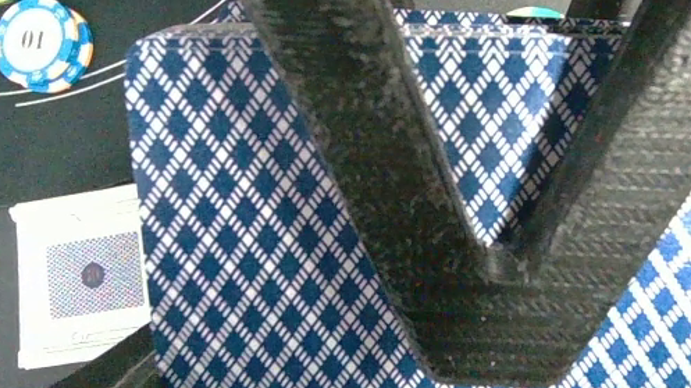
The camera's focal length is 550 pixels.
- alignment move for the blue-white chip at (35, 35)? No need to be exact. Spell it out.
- eighteen centimetres left, zero centimetres up
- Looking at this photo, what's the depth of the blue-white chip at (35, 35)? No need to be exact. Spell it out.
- twenty-four centimetres
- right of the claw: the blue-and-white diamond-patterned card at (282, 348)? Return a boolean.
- false
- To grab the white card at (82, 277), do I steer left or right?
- left
